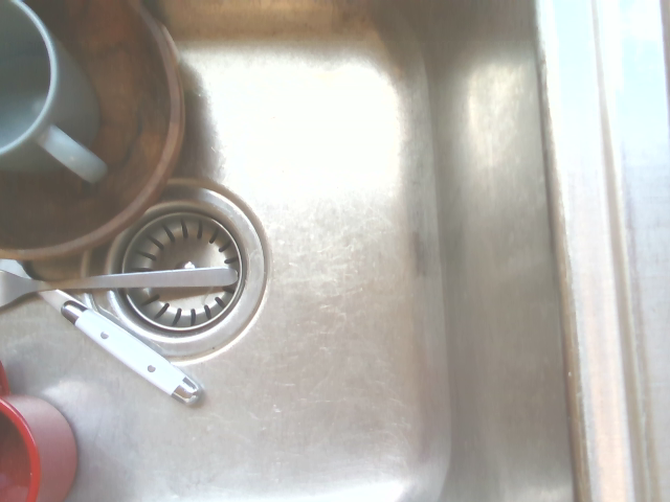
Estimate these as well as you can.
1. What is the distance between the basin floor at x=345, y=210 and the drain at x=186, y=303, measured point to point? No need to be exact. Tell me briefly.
~0.11m
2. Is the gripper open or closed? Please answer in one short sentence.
The gripper is not visible in this photo, so its state cannot be determined.
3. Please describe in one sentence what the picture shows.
The picture shows a metal sink from above, with a brown bowl holding a grey mug, a red item at the lower left, and utensils lying near the drain.
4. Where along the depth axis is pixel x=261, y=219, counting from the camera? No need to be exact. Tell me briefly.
Depth: 0.36m.
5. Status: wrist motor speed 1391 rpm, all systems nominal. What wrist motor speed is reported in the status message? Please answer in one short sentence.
The reported wrist motor speed is 1391 rpm.
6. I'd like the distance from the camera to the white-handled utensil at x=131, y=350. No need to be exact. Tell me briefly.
About 0.35m from the camera.
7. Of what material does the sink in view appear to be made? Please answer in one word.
Metal
